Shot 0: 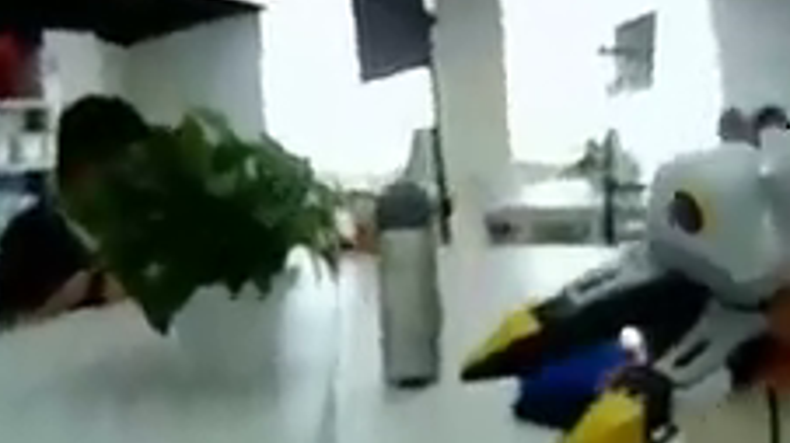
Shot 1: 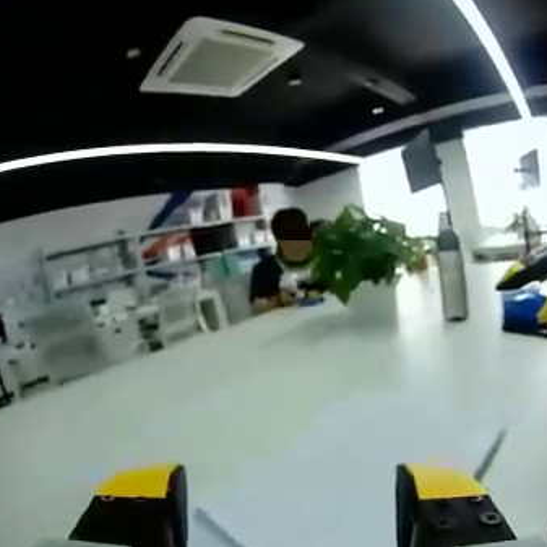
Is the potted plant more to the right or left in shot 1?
Right
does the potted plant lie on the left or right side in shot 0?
Left
